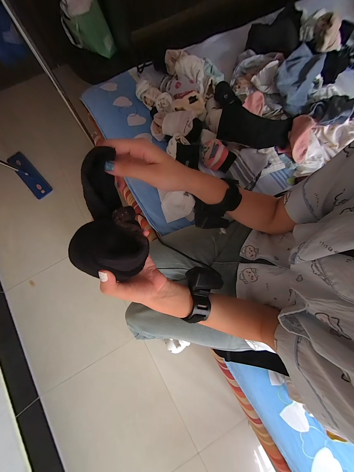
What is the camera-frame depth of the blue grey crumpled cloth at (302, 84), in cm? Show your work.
Edges: (309, 49), (283, 109)
Actual size parallel to the image plane ~ 20.5 cm
Apparent size = sqrt((309 - 283)**2 + (109 - 49)**2) = 65 px
Focal length ~ 170 px
Depth = focal length * actual size / apparent size = 170 * 20.5 / 65 = 53.6 cm
